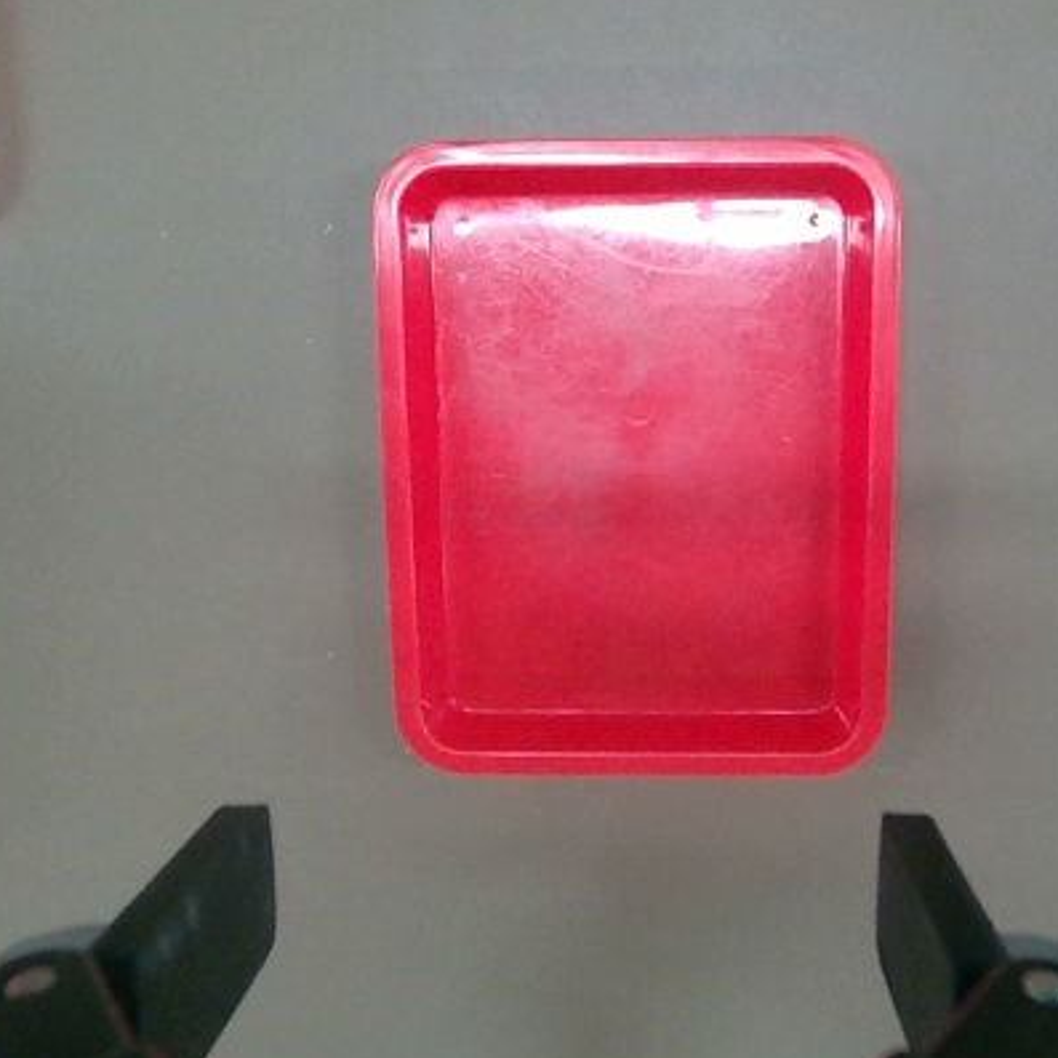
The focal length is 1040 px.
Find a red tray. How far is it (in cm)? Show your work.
Location: (635, 457)
Edges: (638, 142), (638, 774)
Span in the image = 774 − 142 = 632 px
True span ≈ 33.0 cm
Distance from the camera = focal length × true span ÷ span in the image = 1040 × 33.0 ÷ 632 = 54.3 cm
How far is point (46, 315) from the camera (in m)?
0.56
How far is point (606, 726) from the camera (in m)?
0.57
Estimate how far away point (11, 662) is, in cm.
58.8
